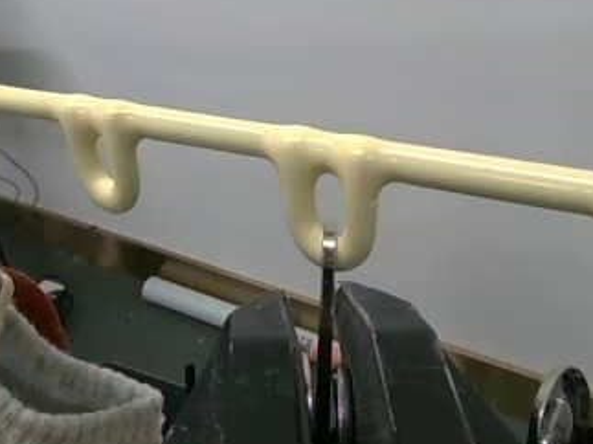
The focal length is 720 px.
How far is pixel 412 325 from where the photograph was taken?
3.32 inches

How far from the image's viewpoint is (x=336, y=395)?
0.281 ft

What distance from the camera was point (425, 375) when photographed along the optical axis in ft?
0.246

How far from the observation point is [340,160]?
0.364 ft

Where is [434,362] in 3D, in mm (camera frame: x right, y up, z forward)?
(14, -15, 77)

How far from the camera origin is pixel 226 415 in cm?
7.0

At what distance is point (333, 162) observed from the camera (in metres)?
0.112

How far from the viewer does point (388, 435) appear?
0.069 m

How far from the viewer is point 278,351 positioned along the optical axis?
7.9 centimetres

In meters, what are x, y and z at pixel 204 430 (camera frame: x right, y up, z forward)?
(-0.009, -0.020, 0.069)

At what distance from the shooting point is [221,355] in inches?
3.13
